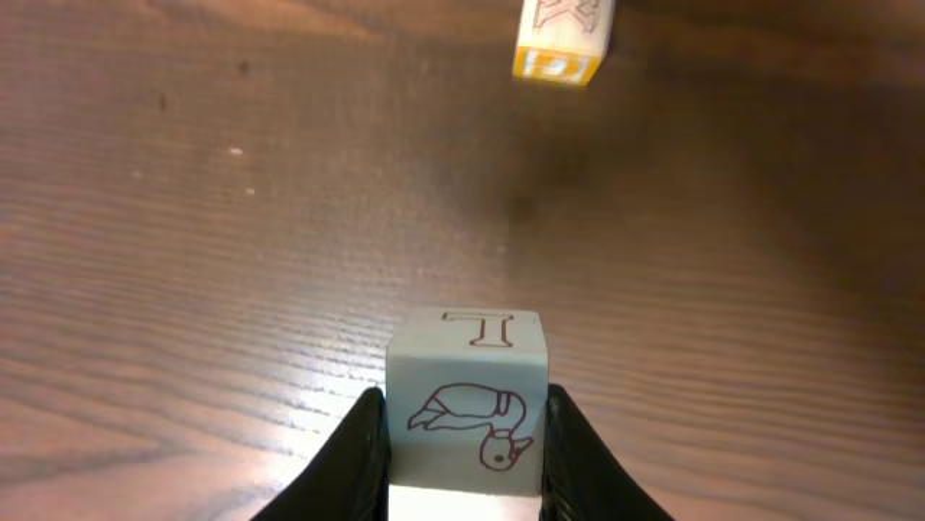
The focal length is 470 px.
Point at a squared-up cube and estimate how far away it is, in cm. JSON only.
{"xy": [467, 363], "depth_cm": 8.7}
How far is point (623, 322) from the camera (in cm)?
18.7
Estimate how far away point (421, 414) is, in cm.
8.8
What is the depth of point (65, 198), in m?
0.20
